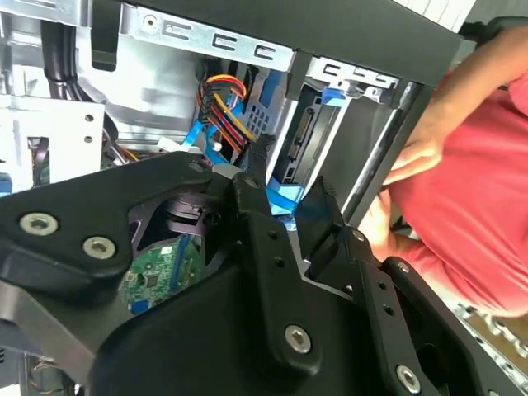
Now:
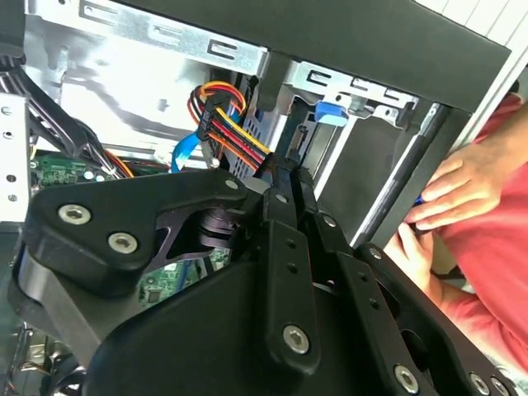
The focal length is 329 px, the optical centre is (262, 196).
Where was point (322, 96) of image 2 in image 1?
[328, 83]
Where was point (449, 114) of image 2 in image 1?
[420, 90]
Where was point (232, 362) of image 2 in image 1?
on the gripper
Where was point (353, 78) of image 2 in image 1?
[355, 68]
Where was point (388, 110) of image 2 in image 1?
[374, 90]
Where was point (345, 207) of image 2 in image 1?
[332, 174]
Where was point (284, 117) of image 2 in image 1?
[295, 102]
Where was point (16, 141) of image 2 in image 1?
[93, 144]
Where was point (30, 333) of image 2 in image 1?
hidden
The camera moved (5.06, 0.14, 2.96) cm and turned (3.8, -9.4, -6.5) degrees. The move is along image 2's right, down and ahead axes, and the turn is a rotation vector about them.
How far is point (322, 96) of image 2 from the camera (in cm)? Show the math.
In image 1: (328, 83)
Lens distortion: small
Corrected for the turn = (328, 83) rotated by (-3.8, 9.4, 6.5) degrees = (396, 113)
Parallax in x = 396 - 322 = 74 px
Pixels from centre = 396 - 262 = 134 px
Depth = (focal length × move right - pixels from centre × move ahead) / parallax = (329 × 5.06 - 134 × 2.96) / 74 = (1664.74 - 396.64) / 74 = 1268.1 / 74 = 17.1 cm
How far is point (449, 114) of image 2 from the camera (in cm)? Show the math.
In image 1: (420, 90)
Lens distortion: small
Corrected for the turn = (420, 90) rotated by (-3.8, 9.4, 6.5) degrees = (500, 127)
Parallax in x = 500 - 449 = 51 px
Pixels from centre = 500 - 262 = 238 px
Depth = (focal length × move right - pixels from centre × move ahead) / parallax = (329 × 5.06 - 238 × 2.96) / 51 = (1664.74 - 704.48) / 51 = 960.26 / 51 = 18.8 cm
